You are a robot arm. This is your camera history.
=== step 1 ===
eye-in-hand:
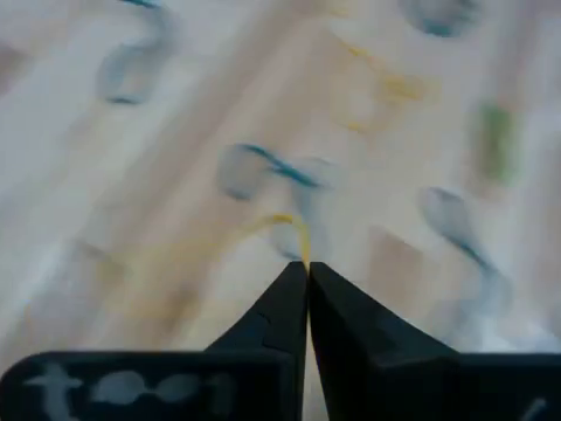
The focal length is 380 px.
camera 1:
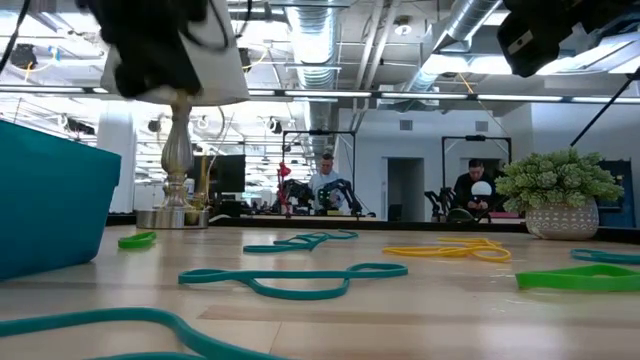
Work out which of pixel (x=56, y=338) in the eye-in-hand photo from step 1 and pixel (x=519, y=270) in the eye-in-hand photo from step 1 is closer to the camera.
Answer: pixel (x=56, y=338) in the eye-in-hand photo from step 1
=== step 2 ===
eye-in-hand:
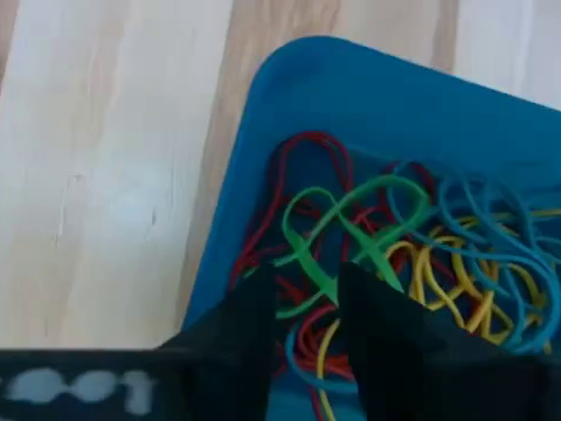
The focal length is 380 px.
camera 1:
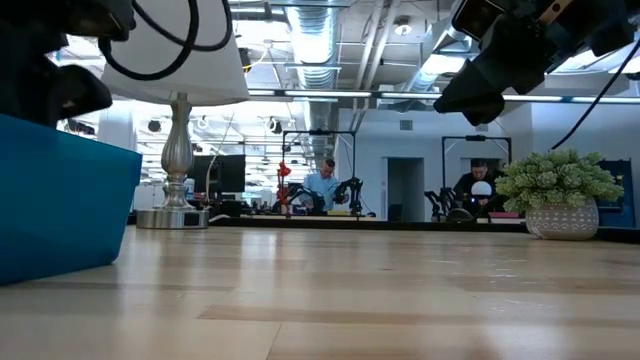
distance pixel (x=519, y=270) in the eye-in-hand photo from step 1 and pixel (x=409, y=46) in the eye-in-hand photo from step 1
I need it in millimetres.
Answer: 223 millimeters
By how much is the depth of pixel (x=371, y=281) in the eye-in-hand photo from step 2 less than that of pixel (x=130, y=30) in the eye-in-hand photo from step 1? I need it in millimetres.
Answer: 184 millimeters
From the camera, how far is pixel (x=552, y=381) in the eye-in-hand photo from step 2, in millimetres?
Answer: 37 millimeters
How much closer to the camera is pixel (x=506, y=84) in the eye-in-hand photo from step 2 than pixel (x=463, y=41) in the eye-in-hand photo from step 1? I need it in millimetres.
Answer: 214 millimeters
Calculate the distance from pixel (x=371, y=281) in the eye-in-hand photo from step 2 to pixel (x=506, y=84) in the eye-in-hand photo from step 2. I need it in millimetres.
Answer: 137 millimeters
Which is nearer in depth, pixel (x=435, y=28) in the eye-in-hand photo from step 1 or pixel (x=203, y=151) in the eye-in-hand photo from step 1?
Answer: pixel (x=203, y=151) in the eye-in-hand photo from step 1
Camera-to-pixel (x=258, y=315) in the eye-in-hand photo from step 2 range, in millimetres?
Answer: 74 millimeters
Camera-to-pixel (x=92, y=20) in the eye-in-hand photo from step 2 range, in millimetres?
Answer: 160 millimeters
